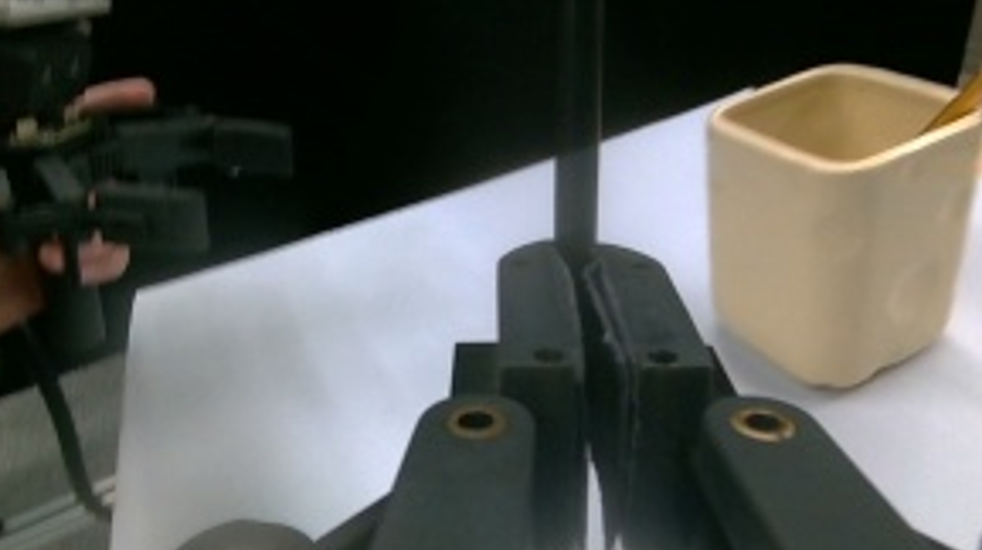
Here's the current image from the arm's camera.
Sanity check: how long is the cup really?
About 14.0 centimeters.
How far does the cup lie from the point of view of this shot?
About 25.7 centimeters.
